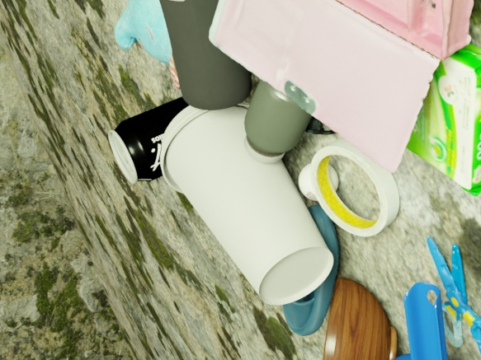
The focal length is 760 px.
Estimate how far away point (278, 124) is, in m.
0.699
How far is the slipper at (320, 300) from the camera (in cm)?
86.6
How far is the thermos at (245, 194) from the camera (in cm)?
79.6
